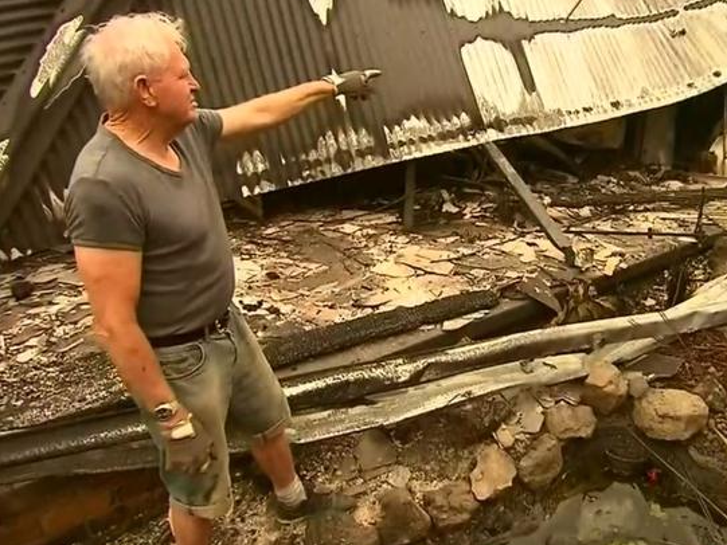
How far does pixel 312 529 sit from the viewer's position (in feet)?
10.4

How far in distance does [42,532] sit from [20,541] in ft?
0.26

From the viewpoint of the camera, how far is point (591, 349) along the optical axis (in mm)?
3947

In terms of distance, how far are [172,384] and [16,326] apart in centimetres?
168

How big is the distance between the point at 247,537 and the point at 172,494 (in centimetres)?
66

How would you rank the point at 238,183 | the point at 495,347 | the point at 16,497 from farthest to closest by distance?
the point at 238,183, the point at 495,347, the point at 16,497

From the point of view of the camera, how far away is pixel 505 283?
13.8 ft

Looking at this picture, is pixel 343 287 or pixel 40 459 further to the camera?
pixel 343 287

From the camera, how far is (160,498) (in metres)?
3.21

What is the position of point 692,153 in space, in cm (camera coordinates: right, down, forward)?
(299, -108, 700)

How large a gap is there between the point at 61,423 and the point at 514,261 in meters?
2.64

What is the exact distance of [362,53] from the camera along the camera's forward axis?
4.91 meters

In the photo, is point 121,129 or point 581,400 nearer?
point 121,129

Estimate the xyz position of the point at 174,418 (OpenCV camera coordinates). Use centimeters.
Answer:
(-56, 43, 232)

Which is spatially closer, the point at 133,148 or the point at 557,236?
the point at 133,148

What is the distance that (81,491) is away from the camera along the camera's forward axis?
10.0 feet

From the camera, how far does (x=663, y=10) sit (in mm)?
6384

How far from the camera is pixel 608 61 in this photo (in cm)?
580

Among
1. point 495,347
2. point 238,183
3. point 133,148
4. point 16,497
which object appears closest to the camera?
point 133,148

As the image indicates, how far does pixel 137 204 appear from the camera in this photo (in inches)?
83.7

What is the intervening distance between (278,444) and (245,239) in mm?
2047

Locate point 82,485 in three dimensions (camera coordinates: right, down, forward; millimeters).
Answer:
(-1096, 831, 3044)

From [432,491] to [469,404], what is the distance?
479 millimetres
